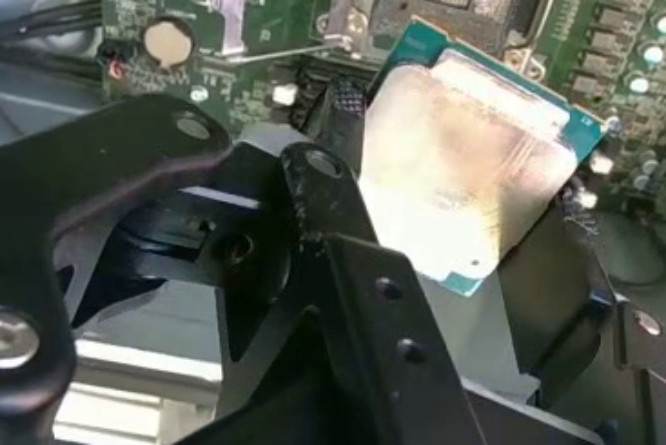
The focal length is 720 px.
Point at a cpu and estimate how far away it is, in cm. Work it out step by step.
Position in the image: (467, 171)
Endpoints: (365, 112), (542, 215)
Size in the image = √((542 - 365)² + (215 - 112)²) = 205 px
True size ≈ 4.3 cm
Distance from the camera = focal length · true size / size in the image = 720 · 4.3 / 205 = 15.1 cm
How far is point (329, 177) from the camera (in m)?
0.11
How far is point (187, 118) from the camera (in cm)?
10.4
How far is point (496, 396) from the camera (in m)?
0.09
